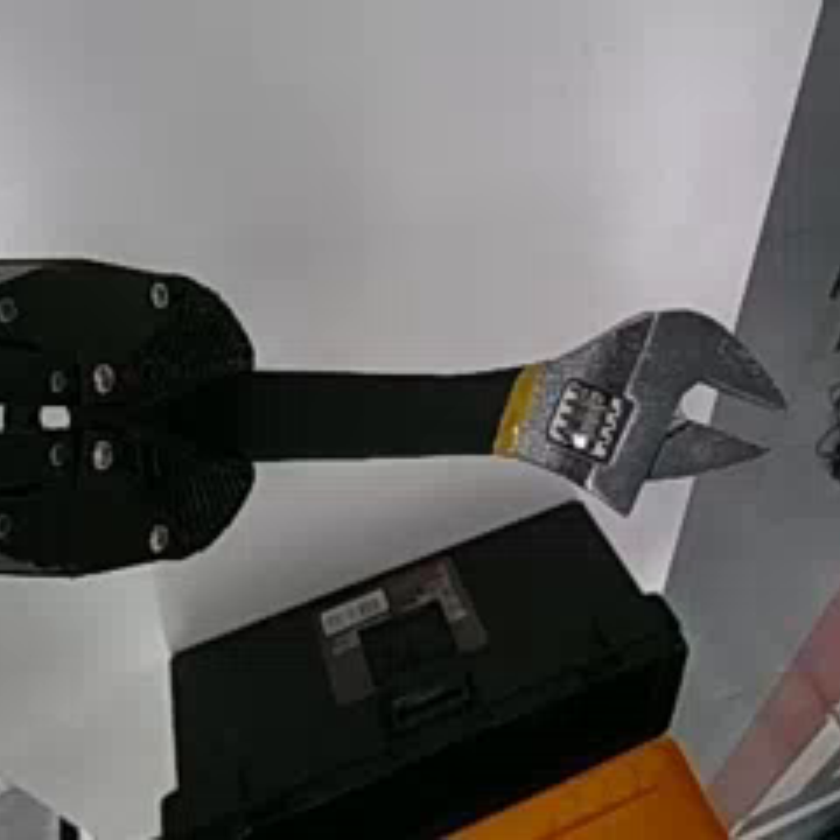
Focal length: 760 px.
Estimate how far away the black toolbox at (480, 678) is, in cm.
48.6
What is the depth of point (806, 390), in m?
2.091
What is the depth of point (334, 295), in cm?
39.4
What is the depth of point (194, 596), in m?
0.513
